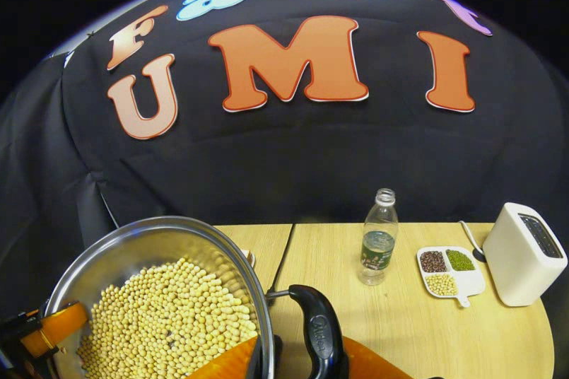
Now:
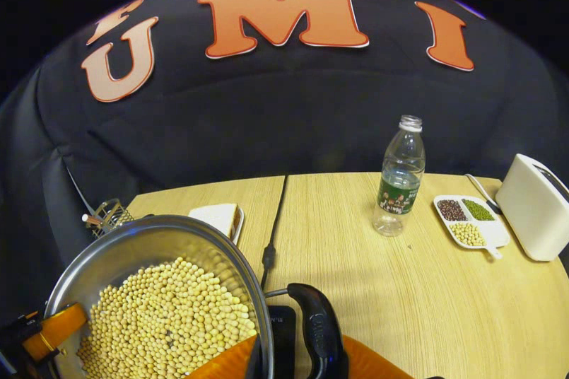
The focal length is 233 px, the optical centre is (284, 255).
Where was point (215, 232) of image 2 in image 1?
moved
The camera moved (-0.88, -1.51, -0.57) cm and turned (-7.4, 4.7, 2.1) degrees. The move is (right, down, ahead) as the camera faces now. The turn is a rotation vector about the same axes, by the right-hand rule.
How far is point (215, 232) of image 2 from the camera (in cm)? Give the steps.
In image 1: it moved, so can't triangulate
Depth ≈ 17.6 cm
